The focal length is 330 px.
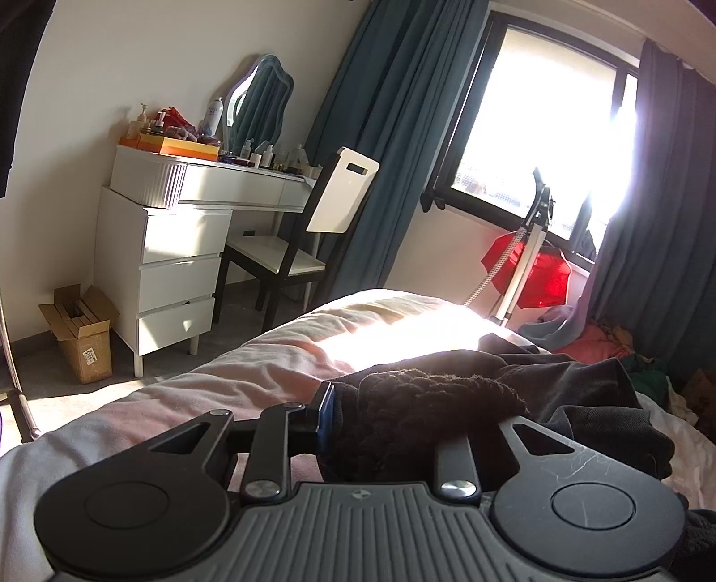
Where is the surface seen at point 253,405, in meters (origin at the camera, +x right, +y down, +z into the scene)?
(-0.098, 0.086, 0.283)

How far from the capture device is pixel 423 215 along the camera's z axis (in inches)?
73.72

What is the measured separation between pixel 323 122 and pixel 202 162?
3.721ft

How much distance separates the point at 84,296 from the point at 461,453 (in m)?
1.554

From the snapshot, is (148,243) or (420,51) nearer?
(148,243)

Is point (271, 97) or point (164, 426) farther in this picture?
point (271, 97)

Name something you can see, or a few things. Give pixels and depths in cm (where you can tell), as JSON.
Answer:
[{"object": "red steamer stand", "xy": [528, 264]}, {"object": "white dresser", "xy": [179, 224], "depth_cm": 105.7}, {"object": "black knit garment", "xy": [430, 399]}, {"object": "cardboard box", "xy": [81, 331], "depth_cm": 86.5}, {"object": "chair", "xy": [301, 229]}]

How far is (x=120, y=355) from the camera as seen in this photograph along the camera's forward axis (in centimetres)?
112.8

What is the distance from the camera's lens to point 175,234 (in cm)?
106.0

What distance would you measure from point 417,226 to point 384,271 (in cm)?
32.9

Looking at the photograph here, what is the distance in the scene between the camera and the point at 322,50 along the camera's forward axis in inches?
64.85

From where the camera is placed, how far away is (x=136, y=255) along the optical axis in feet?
3.198

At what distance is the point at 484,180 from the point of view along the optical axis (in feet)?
5.998

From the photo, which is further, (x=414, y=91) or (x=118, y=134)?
(x=414, y=91)

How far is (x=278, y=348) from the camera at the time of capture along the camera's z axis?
359 millimetres

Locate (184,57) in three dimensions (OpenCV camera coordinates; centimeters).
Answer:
(-79.1, -112.6, 100.4)

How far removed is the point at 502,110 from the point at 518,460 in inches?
85.96

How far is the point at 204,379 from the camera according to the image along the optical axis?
287 millimetres
